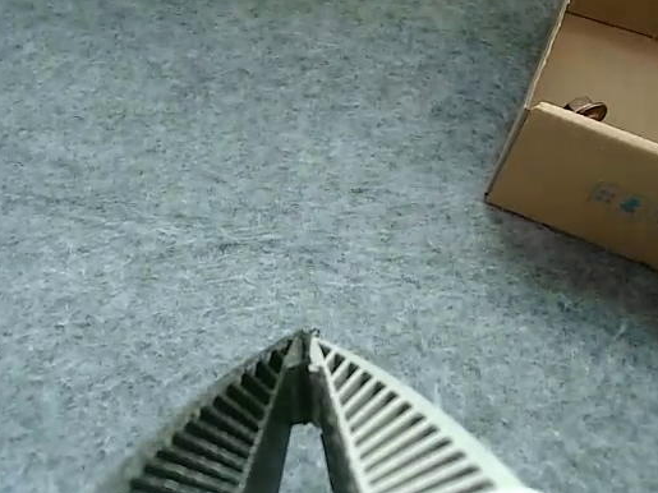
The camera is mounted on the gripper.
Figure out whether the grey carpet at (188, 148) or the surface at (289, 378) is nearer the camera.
The surface at (289, 378).
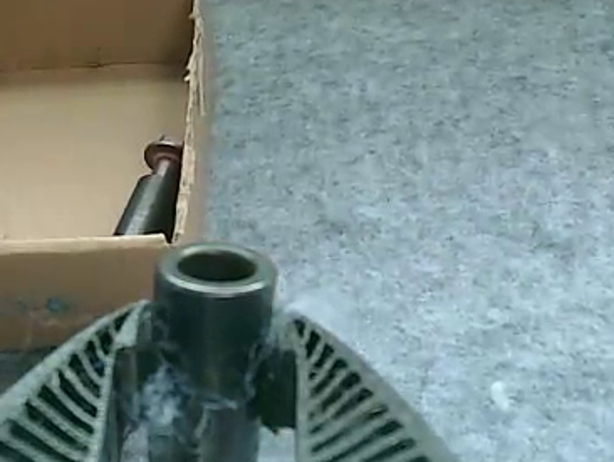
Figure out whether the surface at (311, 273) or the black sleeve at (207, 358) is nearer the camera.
The black sleeve at (207, 358).
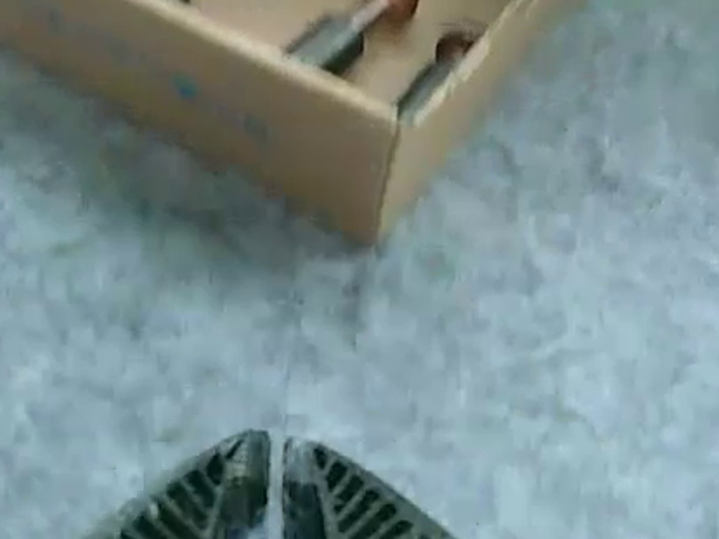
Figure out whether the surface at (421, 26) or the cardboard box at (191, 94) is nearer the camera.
The cardboard box at (191, 94).
